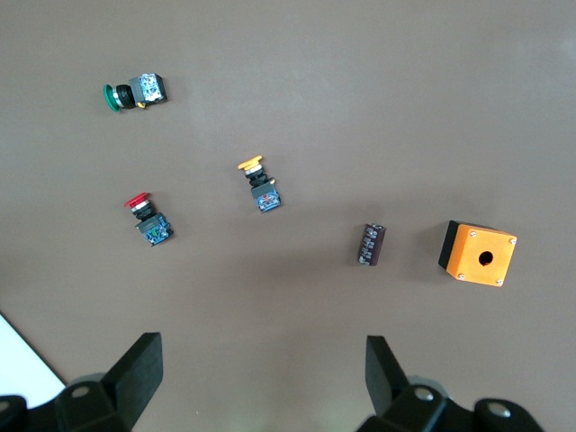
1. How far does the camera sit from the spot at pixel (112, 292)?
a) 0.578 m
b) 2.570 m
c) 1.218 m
a
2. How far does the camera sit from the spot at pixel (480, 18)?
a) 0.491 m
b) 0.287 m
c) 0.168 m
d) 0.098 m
a
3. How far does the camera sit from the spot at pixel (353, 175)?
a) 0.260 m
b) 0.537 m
b
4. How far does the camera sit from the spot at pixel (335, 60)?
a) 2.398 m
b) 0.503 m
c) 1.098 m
b
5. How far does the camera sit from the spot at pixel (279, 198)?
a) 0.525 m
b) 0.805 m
a
